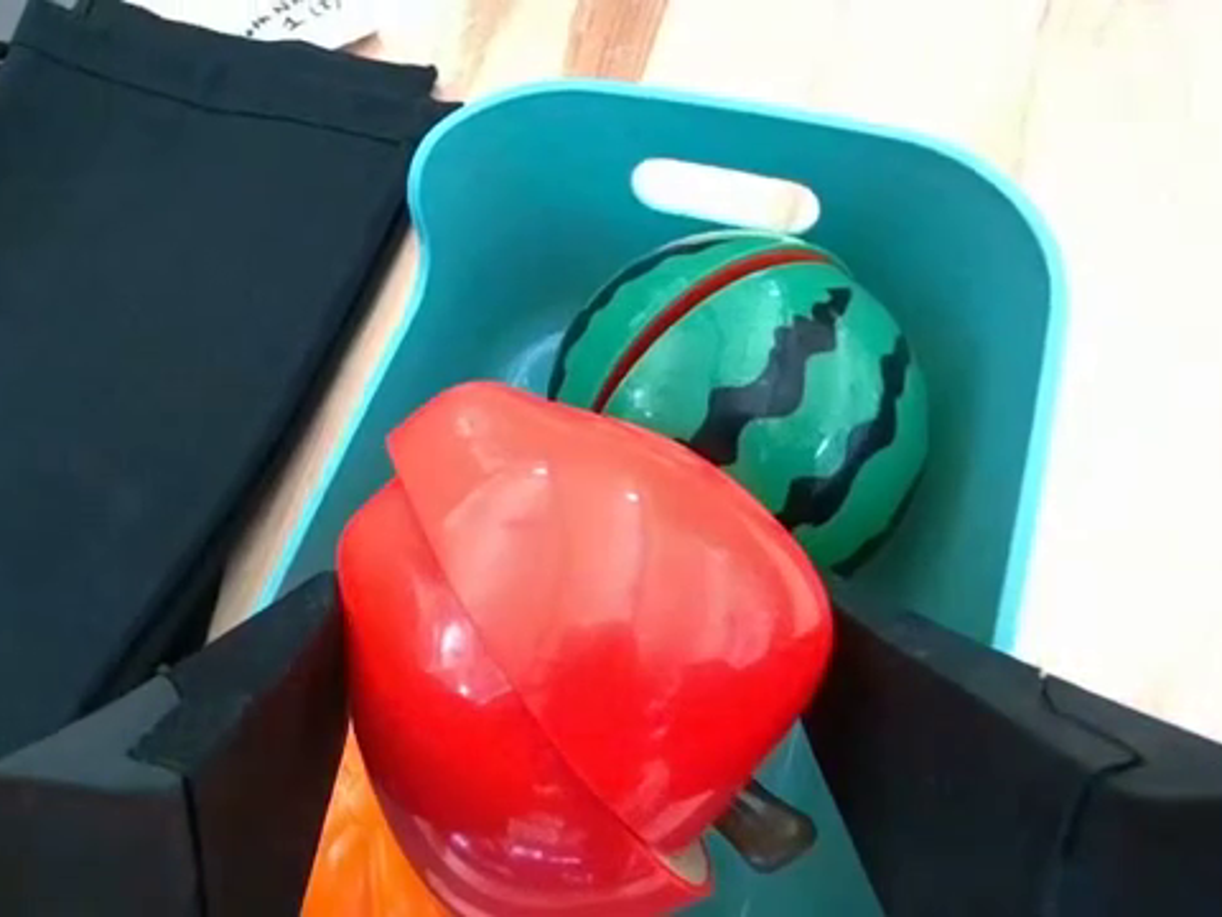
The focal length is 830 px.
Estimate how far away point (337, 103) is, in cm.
21.5
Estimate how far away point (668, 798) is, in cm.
7.4
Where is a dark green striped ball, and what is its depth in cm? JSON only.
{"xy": [767, 357], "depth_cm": 11.7}
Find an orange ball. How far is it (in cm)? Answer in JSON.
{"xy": [339, 874], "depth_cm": 14.0}
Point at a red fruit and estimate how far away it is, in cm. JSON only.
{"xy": [579, 635], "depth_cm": 7.3}
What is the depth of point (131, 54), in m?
0.224
